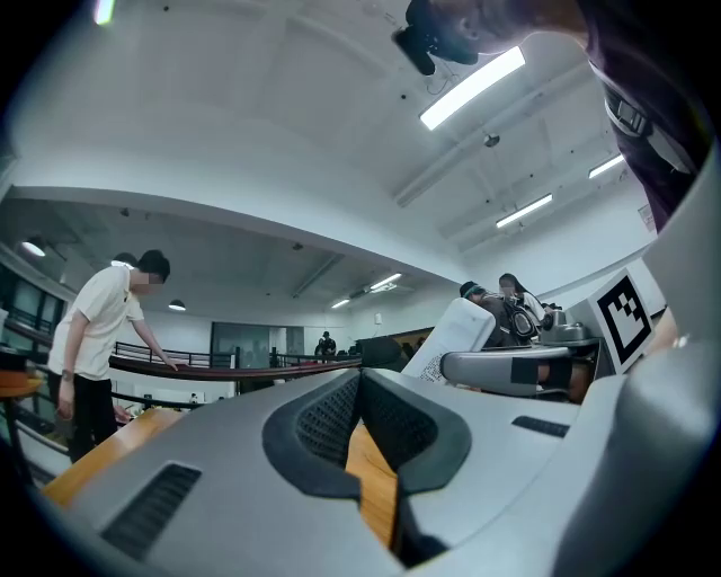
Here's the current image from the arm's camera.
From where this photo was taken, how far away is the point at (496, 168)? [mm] 2537 mm
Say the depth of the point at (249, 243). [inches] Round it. 149 in
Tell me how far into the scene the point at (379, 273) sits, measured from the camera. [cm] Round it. 616 cm
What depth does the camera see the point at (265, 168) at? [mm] 1573 mm
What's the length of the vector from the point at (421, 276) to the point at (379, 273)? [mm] 2950 mm
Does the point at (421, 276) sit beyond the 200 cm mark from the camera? yes
